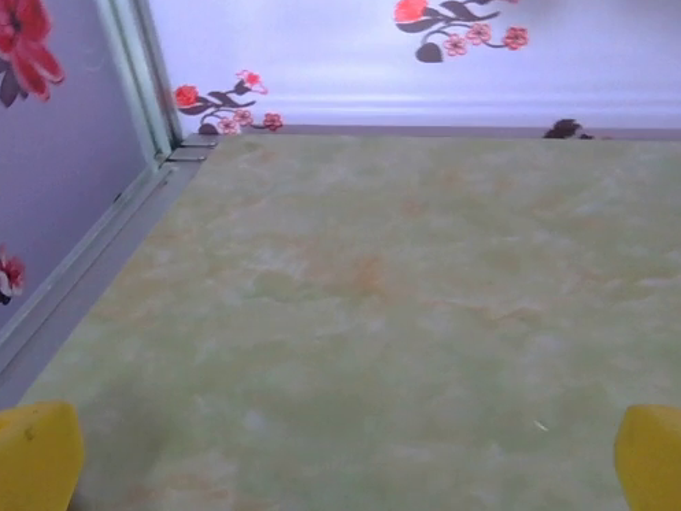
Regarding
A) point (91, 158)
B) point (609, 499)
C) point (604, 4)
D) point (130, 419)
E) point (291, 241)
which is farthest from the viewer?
point (91, 158)

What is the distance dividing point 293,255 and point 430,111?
9.09 inches

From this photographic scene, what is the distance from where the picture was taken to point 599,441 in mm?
247

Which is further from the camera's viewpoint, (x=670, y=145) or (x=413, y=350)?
(x=670, y=145)

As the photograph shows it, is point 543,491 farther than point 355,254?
No

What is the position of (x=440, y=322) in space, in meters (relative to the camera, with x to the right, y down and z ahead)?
(0.058, 0.038, 0.313)

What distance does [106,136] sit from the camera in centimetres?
50.0

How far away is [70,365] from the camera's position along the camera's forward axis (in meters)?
0.31

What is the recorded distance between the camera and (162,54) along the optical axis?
1.731ft

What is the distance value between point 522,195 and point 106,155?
14.76 inches

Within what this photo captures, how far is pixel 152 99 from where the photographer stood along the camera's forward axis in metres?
0.54

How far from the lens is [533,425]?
25.7cm

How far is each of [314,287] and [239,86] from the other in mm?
282

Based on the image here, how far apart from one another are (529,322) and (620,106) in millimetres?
282

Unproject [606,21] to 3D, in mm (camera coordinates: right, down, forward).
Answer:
(222, -196, 436)

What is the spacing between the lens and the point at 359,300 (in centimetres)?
33.2

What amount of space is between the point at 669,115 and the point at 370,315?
35.5 centimetres

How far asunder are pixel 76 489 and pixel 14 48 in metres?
0.32

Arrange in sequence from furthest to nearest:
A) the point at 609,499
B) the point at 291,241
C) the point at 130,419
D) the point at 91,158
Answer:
the point at 91,158 > the point at 291,241 > the point at 130,419 > the point at 609,499

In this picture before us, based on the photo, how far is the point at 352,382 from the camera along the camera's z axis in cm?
28.5

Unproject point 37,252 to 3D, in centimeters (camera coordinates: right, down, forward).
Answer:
(-24.2, -0.2, 42.8)

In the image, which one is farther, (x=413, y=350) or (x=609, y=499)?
(x=413, y=350)

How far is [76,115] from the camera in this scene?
459 millimetres
